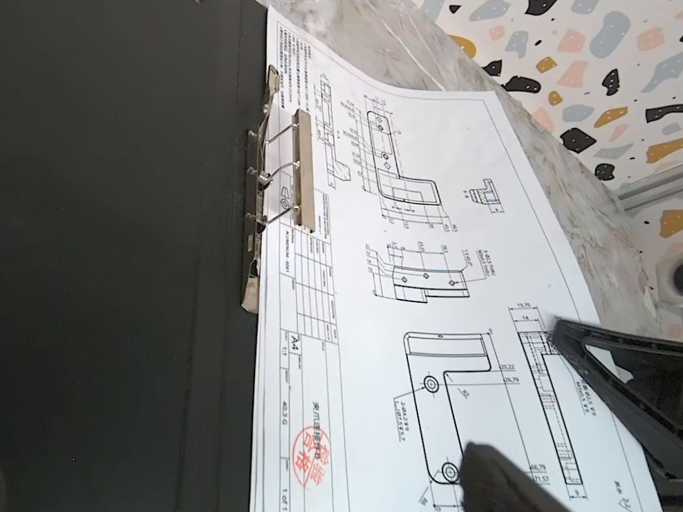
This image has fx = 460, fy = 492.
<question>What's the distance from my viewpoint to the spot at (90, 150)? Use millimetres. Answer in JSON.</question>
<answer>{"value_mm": 169}</answer>
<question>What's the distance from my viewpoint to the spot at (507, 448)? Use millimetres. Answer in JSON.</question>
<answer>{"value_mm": 278}</answer>
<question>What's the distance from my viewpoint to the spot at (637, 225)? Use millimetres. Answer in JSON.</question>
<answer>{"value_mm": 867}</answer>
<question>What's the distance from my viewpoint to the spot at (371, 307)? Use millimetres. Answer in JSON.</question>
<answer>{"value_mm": 283}</answer>
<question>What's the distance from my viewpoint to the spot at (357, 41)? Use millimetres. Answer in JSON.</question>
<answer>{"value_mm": 387}</answer>
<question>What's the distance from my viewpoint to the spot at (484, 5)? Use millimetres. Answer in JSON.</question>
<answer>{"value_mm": 564}</answer>
